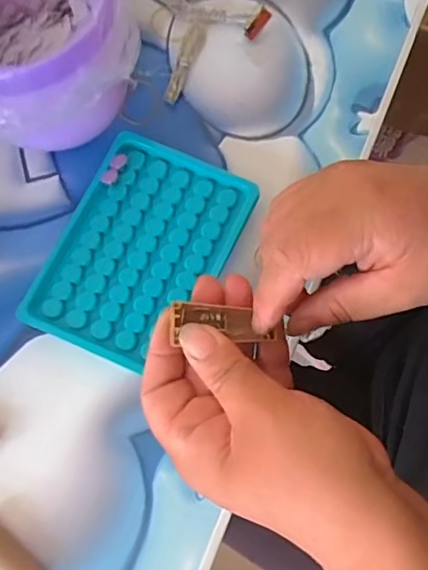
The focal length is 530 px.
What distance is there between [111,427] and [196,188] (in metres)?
0.151

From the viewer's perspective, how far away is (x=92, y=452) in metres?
0.299

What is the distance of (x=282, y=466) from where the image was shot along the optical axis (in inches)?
7.71

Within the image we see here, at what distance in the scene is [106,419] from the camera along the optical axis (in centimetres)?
30.3

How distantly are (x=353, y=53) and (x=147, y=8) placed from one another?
0.491 ft

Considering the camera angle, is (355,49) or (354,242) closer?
(354,242)

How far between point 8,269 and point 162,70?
167 mm

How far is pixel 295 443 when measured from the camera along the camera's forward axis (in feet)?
0.651

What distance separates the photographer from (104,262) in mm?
315

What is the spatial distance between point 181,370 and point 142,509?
94mm

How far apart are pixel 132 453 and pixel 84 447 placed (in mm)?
28

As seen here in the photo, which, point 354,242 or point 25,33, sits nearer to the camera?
point 354,242

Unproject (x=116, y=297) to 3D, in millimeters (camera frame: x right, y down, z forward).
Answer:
(-56, 8, 309)

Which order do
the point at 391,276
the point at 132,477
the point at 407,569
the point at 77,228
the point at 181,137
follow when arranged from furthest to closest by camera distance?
the point at 181,137 > the point at 77,228 > the point at 132,477 > the point at 391,276 > the point at 407,569

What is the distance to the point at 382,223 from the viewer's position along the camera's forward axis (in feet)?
0.694

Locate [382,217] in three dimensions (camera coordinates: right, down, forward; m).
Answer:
(0.069, -0.027, 0.212)

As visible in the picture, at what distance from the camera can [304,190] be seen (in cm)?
24.7

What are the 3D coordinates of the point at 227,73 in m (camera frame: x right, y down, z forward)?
(0.010, -0.145, 0.370)

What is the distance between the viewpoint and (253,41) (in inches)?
14.75

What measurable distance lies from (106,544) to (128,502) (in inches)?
0.93

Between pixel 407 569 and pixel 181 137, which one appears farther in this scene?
pixel 181 137

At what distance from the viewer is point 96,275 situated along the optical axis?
31.3cm

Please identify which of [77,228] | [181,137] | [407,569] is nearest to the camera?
[407,569]
